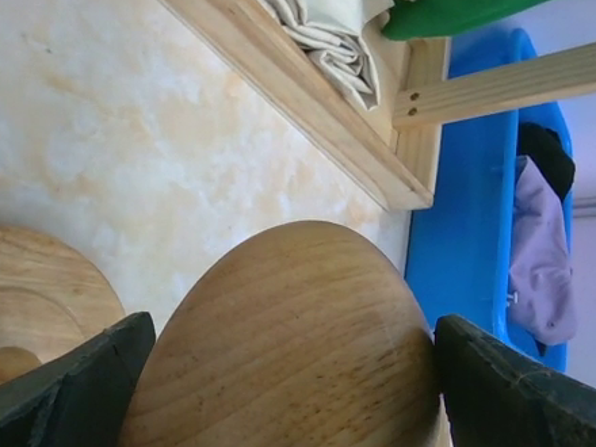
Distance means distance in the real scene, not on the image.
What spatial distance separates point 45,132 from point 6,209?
0.162 feet

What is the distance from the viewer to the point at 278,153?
0.456 m

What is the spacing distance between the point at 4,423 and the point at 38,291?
212mm

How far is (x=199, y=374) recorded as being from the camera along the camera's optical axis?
104mm

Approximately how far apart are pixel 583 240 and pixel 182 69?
0.871 meters

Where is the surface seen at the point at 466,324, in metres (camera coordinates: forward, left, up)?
(0.133, -0.043, -0.026)

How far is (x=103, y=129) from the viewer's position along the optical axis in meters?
0.323

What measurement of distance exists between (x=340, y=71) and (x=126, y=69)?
0.542 ft

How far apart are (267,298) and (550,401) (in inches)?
2.28

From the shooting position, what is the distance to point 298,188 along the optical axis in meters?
0.476

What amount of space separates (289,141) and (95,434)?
385 millimetres

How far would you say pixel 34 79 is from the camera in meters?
0.291

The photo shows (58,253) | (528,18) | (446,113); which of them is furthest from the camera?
(528,18)

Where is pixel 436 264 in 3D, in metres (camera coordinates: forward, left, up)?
(0.595, -0.156, -0.047)

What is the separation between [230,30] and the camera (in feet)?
1.245

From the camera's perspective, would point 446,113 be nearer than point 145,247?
No

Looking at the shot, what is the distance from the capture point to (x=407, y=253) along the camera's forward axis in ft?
2.086

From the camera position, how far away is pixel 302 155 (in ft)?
1.586

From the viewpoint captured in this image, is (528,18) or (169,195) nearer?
(169,195)

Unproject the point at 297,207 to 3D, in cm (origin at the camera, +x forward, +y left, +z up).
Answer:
(47.2, 0.1, 1.3)

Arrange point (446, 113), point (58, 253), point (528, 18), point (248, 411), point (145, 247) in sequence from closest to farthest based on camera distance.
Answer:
point (248, 411) < point (58, 253) < point (145, 247) < point (446, 113) < point (528, 18)

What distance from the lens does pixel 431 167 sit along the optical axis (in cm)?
58.3

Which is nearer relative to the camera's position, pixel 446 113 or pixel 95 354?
pixel 95 354
